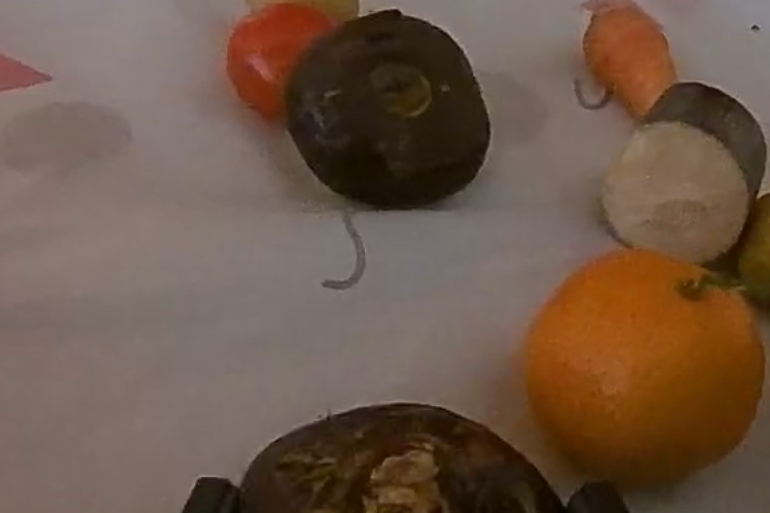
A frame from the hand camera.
Input: I'm wondering whether the large orange @ <643, 362> is less wide than 2.5 centimeters.
Output: No.
